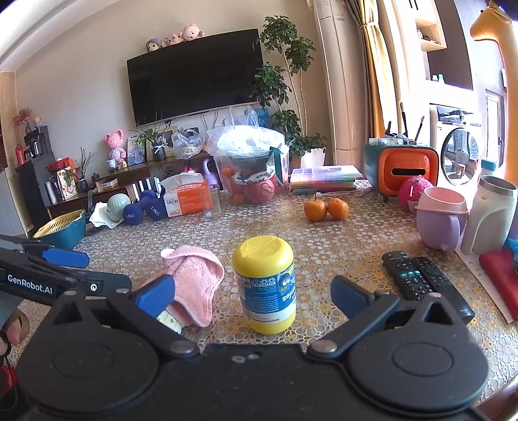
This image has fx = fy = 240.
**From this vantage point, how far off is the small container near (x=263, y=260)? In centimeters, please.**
21.8 cm

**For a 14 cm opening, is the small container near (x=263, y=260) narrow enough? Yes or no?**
yes

